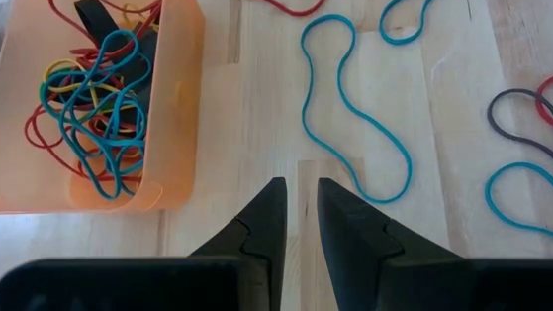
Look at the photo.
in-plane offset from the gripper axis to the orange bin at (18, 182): 19 cm left / 5 cm down.
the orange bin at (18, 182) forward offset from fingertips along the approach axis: 10 cm.
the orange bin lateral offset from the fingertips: 19 cm left.
